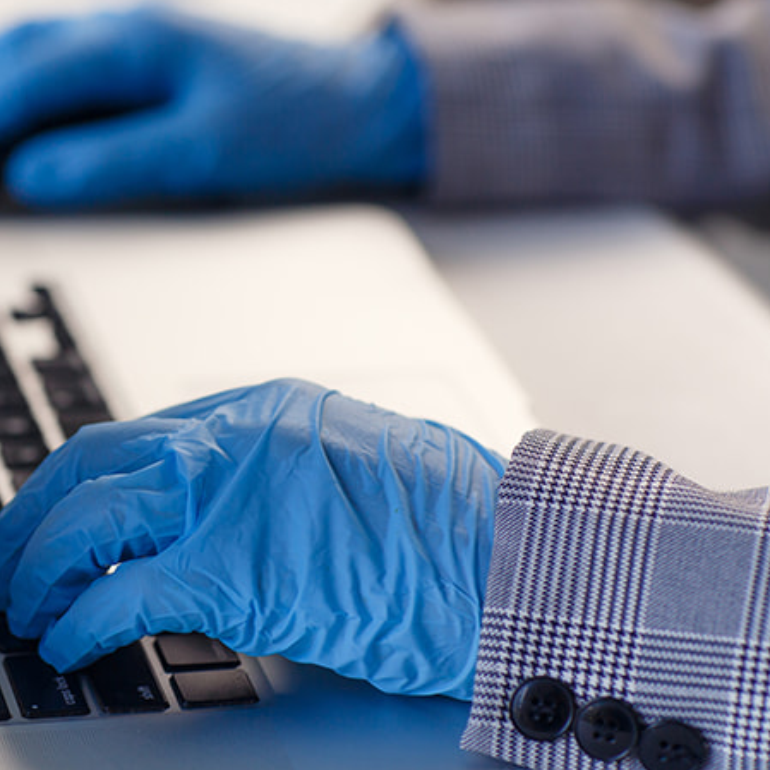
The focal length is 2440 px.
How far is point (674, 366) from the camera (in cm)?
75.6
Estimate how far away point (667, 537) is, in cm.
60.6
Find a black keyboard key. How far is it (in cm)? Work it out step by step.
Position in the image: (192, 652)
Endpoints: (156, 647), (239, 659)
Apparent size = √((239 − 156)² + (659 − 647)²) = 84 px
Physical size ≈ 2.1 cm
Distance from the camera = focal length × physical size / apparent size = 2440 × 2.1 / 84 = 61.0 cm
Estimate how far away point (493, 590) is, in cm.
60.6
